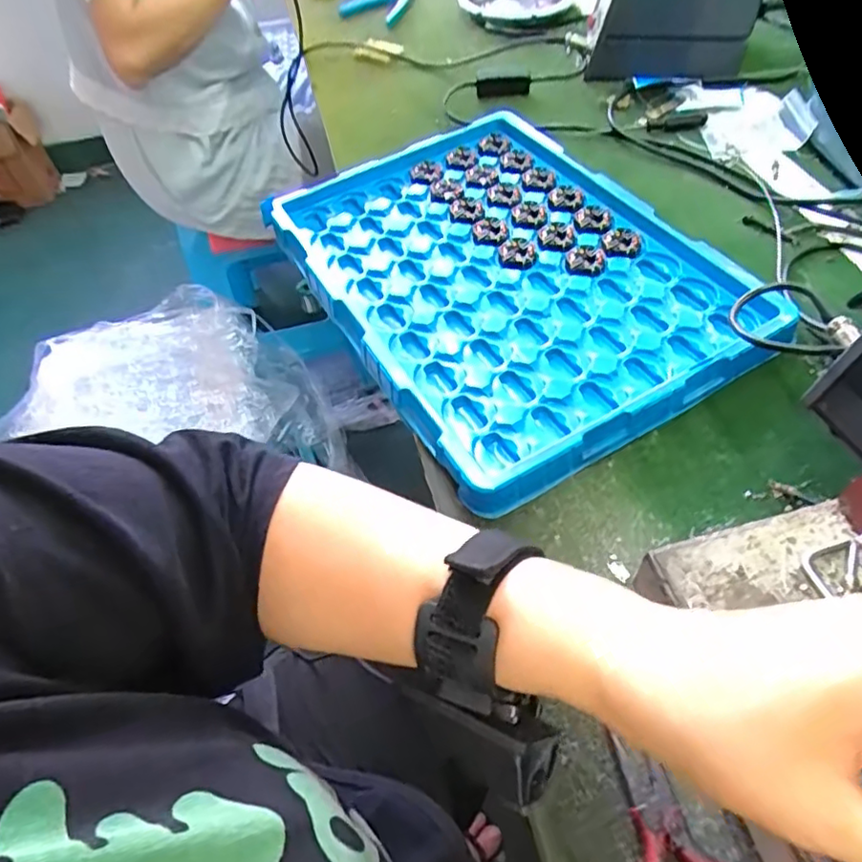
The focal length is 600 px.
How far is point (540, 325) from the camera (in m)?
0.477
